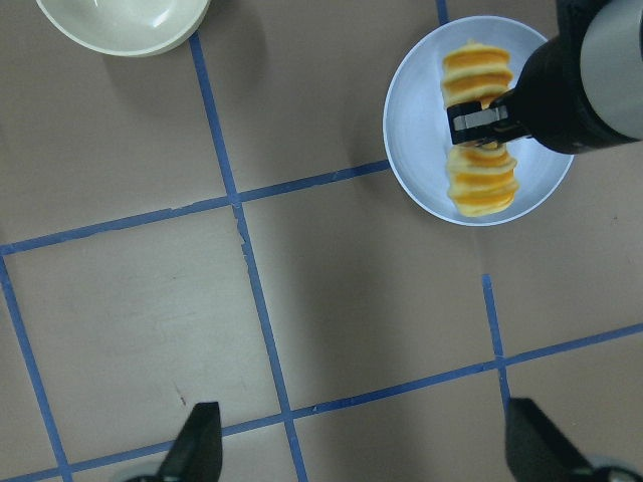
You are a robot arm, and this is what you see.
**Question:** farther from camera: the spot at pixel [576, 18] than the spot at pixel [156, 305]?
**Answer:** no

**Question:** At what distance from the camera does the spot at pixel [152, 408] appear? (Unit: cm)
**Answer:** approx. 49.2 centimetres

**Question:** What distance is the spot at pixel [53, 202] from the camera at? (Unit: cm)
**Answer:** approx. 45.7 centimetres

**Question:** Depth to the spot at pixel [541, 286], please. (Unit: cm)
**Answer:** approx. 50.8 centimetres

